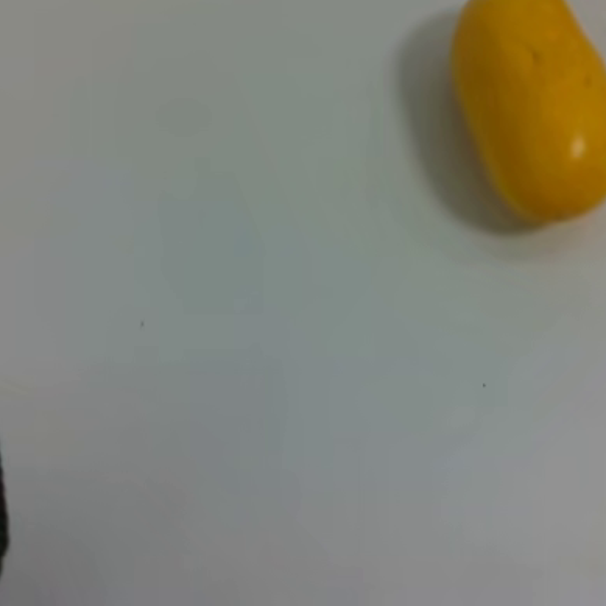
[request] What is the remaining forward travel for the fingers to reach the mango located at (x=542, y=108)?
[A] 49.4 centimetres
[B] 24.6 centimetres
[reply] B
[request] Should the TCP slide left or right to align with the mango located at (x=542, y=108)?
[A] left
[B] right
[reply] B
